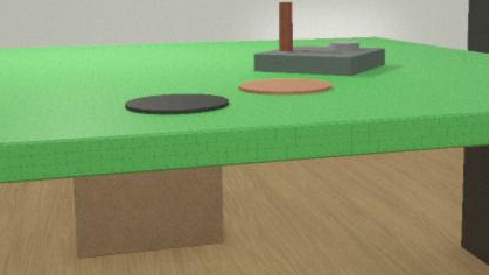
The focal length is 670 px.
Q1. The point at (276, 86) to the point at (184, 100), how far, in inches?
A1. 4.9 in

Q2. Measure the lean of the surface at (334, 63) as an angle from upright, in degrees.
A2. 0 deg

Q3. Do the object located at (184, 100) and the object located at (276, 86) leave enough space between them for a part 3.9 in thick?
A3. no

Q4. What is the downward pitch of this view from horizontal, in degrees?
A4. 12 deg

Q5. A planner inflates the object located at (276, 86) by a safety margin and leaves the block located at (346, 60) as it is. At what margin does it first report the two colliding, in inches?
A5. 2.9 in

